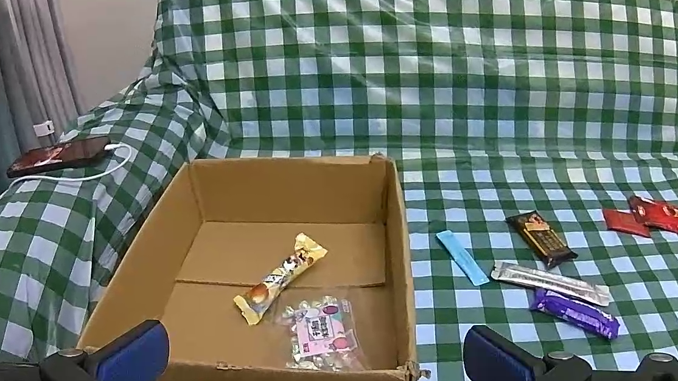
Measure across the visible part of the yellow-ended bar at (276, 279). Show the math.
Real size ≈ 12.2 cm
Endpoints: (241, 315), (315, 241)
Size in pixels = √((315 − 241)² + (315 − 241)²) = 105 px
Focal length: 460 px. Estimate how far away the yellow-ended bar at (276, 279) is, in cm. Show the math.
Depth = focal length × real size ÷ size in pixels = 460 × 12.2 ÷ 105 = 53.4 cm
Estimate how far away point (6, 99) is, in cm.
83.5
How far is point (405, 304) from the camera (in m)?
0.376
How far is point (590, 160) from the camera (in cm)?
74.4
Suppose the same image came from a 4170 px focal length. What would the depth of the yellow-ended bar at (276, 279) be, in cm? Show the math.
Depth = focal length × real size ÷ size in pixels = 4170 × 12.2 ÷ 105 = 484.5 cm
